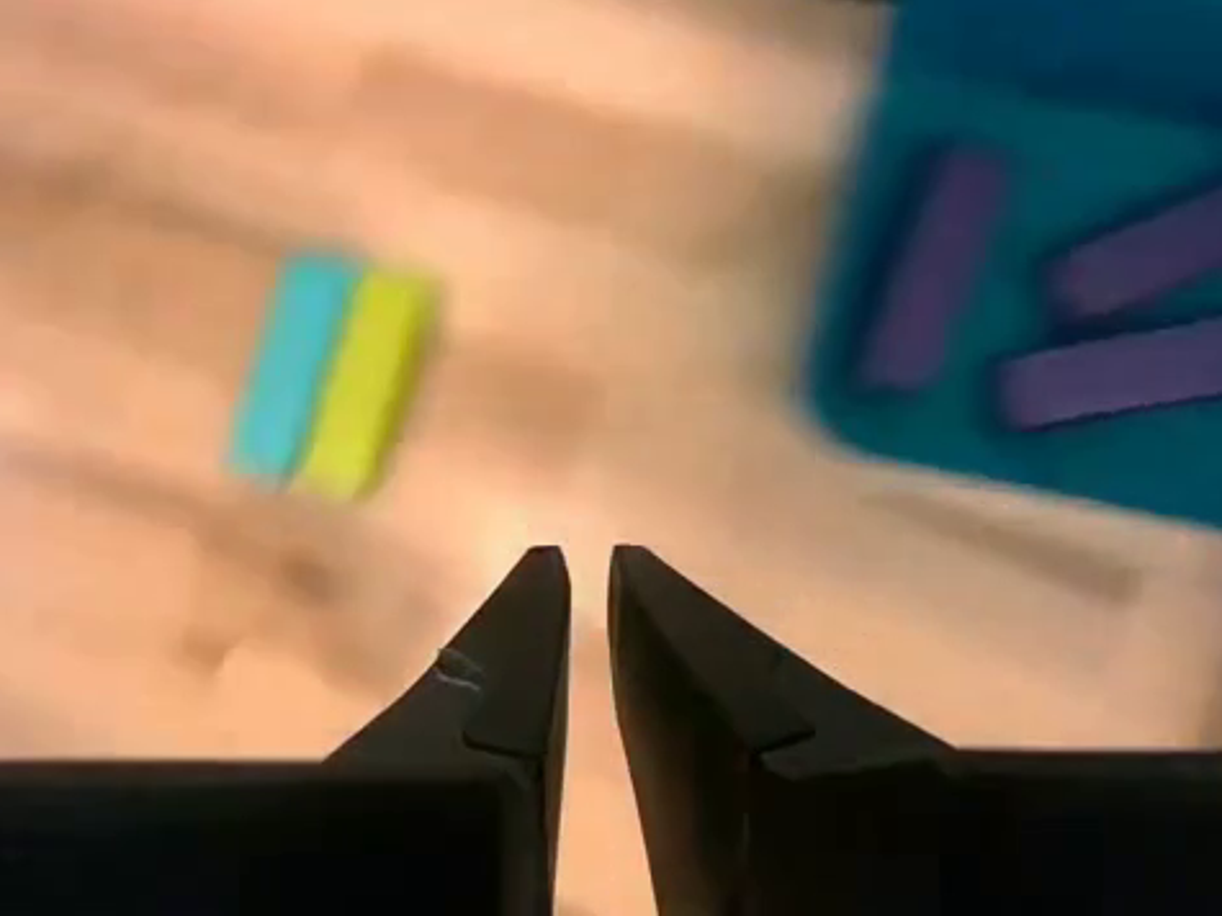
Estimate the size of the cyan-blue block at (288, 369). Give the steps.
True span ~ 7.7 cm
Endpoints: (255, 474), (325, 256)
Apparent span = sqrt((325 - 255)**2 + (474 - 256)**2) = 229 px
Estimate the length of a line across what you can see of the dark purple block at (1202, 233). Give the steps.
True span ~ 2.1 cm
Endpoints: (1189, 201), (1217, 268)
Apparent span = sqrt((1217 - 1189)**2 + (268 - 201)**2) = 73 px
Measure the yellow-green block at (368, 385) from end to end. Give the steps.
True span ~ 7.6 cm
Endpoints: (333, 495), (405, 274)
Apparent span = sqrt((405 - 333)**2 + (495 - 274)**2) = 232 px
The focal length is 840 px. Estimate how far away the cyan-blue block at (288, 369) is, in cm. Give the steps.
Distance = focal length * true span / apparent span = 840 * 7.7 / 229 = 28.2 cm
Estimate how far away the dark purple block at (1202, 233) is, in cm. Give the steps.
Distance = focal length * true span / apparent span = 840 * 2.1 / 73 = 24.2 cm
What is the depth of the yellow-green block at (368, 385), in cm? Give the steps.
Distance = focal length * true span / apparent span = 840 * 7.6 / 232 = 27.5 cm
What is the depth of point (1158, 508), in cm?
25.6
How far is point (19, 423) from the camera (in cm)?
31.0
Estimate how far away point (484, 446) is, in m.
0.29
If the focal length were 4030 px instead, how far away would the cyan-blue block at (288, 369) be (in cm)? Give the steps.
Distance = focal length * true span / apparent span = 4030 * 7.7 / 229 = 135.5 cm
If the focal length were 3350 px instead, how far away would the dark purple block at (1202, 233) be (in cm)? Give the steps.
Distance = focal length * true span / apparent span = 3350 * 2.1 / 73 = 96.4 cm
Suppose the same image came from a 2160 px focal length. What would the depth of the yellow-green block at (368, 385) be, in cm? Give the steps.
Distance = focal length * true span / apparent span = 2160 * 7.6 / 232 = 70.8 cm
